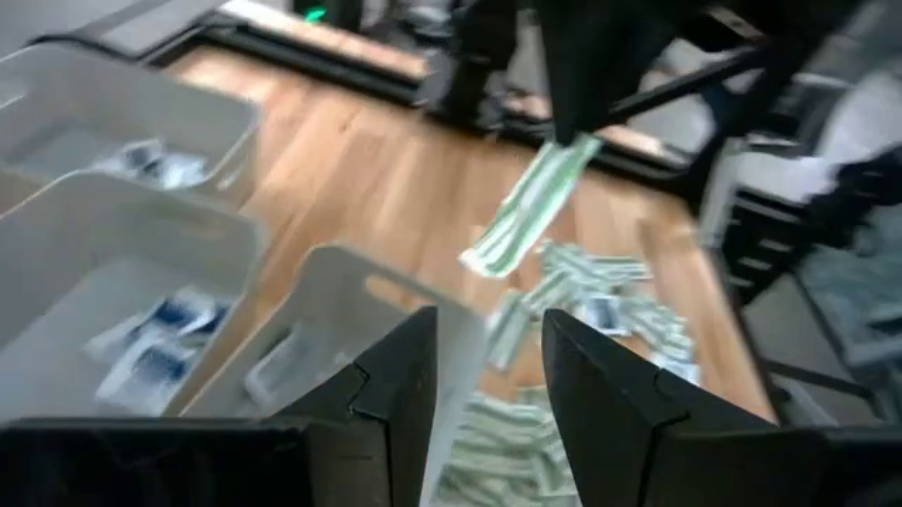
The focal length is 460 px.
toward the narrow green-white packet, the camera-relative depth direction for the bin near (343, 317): closer
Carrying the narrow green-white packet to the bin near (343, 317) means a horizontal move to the left in the frame.
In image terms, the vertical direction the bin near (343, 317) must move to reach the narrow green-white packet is up.
